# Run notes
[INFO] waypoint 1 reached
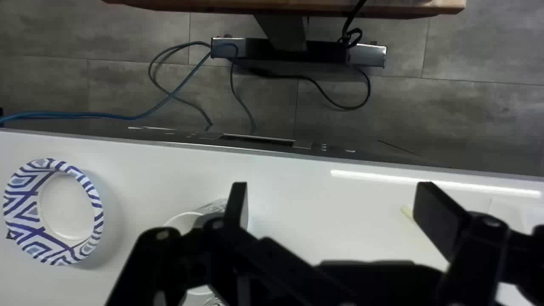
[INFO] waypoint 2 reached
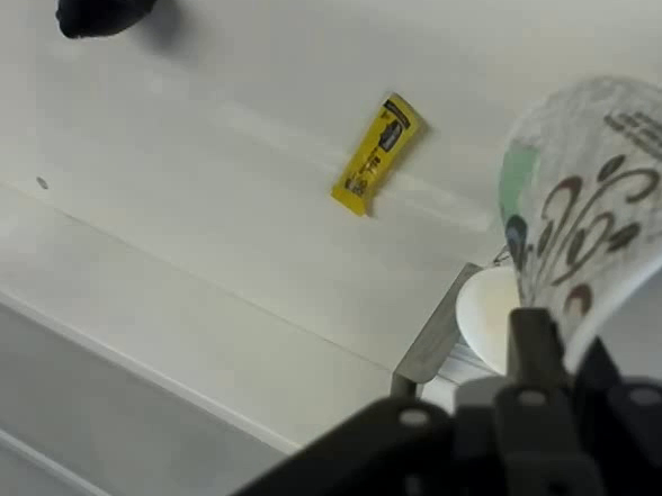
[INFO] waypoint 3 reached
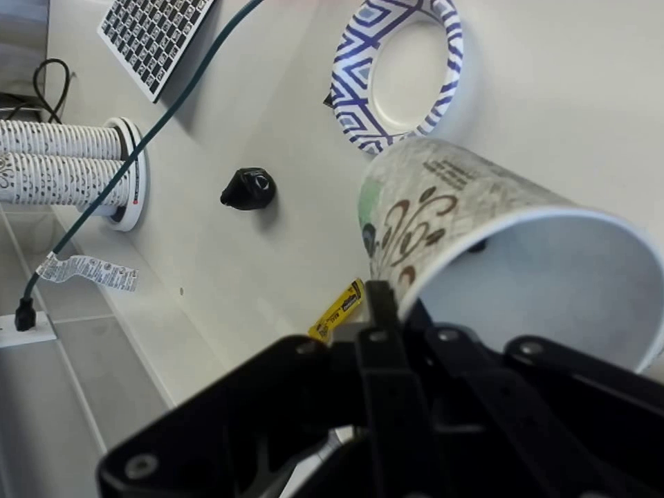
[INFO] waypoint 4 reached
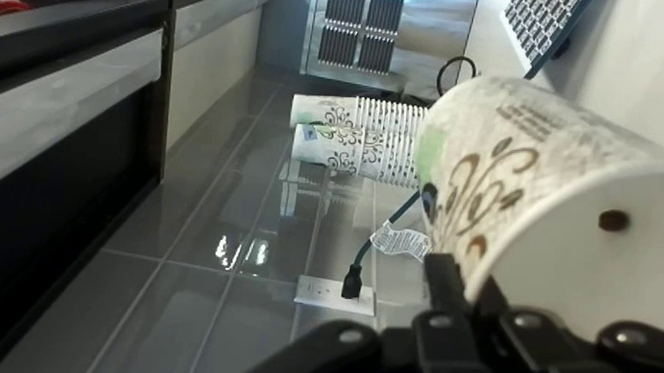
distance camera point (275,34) 2.37 metres
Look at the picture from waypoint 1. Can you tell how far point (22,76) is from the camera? 1.35 metres
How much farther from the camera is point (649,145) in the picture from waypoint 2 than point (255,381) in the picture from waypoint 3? 0.06 metres
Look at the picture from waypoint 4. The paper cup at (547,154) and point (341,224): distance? 1.03 metres
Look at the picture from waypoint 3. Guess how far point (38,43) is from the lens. 1.68 metres
